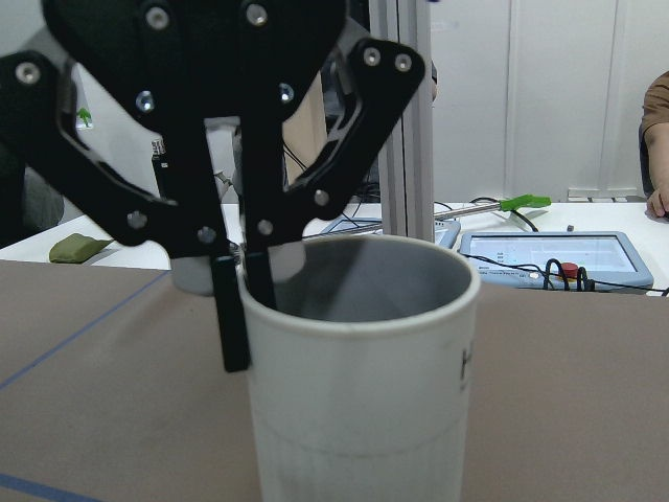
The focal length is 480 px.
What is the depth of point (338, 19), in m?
0.15
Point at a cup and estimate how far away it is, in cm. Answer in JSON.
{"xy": [361, 355], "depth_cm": 14.3}
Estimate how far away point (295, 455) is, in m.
0.16
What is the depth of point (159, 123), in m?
0.14
